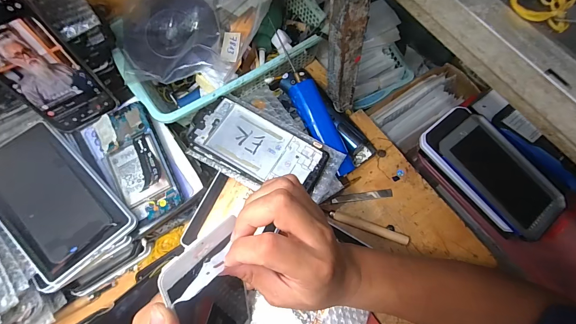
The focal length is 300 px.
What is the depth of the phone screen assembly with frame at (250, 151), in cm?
35.6
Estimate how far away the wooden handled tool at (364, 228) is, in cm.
39.4
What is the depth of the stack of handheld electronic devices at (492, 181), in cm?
41.9
